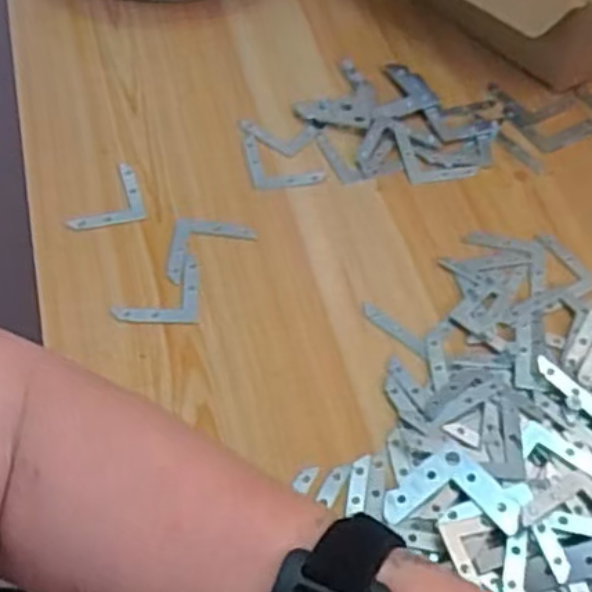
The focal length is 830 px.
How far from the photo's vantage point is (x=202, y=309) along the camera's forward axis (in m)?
0.409

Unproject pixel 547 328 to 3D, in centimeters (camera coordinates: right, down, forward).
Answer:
(12.5, 1.6, 42.0)

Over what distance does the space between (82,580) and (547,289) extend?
27.6cm

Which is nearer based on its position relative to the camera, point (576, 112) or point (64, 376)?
point (64, 376)

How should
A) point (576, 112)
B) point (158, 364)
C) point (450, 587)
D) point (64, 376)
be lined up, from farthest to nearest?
point (576, 112), point (158, 364), point (64, 376), point (450, 587)

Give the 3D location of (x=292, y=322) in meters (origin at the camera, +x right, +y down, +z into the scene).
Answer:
(-0.002, 0.013, 0.410)

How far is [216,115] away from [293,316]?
15.5 cm

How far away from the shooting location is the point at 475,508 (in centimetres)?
34.6

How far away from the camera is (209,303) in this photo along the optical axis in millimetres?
411

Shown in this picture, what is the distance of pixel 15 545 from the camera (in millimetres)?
289

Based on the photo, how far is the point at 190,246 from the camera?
43.0 centimetres

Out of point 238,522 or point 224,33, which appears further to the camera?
point 224,33

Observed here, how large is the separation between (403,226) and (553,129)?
0.140 metres

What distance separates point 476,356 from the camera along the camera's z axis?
0.404 metres

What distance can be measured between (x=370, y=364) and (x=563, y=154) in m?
0.212

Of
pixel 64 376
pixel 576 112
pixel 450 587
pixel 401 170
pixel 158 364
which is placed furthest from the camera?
pixel 576 112

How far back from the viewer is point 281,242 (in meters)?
0.440

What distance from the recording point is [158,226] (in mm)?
439

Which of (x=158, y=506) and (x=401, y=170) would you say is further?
(x=401, y=170)

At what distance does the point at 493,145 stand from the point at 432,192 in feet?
0.194

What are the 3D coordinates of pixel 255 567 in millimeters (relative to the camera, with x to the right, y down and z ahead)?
(-13, 87, 263)

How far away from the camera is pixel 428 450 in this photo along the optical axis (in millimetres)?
364
